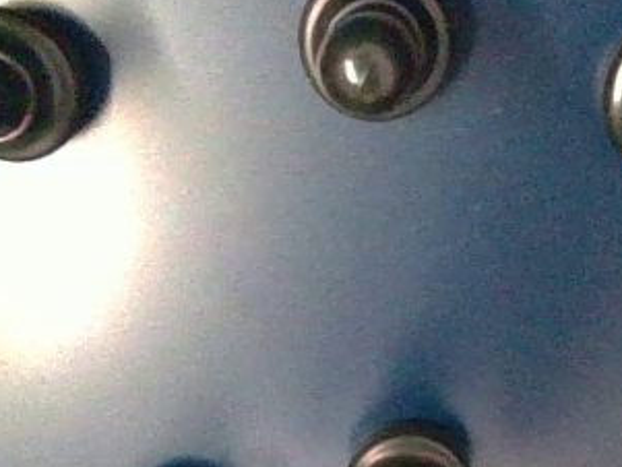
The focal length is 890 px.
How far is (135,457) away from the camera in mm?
115

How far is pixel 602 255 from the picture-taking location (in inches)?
3.88

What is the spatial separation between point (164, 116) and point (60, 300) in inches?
1.04

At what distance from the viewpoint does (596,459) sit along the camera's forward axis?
0.11 m

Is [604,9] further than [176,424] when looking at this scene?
No

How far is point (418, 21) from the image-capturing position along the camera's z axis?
0.288ft

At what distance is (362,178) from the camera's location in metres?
0.10

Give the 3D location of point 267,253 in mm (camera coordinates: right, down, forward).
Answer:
(-5, 2, 103)

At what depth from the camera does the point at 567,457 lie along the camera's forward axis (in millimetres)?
107

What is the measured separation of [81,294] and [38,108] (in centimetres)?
2.5

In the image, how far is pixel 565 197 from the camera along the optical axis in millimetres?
97

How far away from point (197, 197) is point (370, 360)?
0.092 ft

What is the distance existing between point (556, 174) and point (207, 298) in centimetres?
4.3

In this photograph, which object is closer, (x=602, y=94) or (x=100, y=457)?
(x=602, y=94)

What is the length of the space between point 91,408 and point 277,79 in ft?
0.16

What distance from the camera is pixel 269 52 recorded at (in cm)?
9.6

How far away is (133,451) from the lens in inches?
4.51

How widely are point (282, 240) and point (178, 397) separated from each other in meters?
0.03

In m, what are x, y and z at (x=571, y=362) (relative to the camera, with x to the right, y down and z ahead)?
(0.031, 0.015, 0.103)

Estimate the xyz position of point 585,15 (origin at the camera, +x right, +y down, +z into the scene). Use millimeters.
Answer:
(28, -22, 91)

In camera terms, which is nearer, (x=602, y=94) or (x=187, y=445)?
(x=602, y=94)
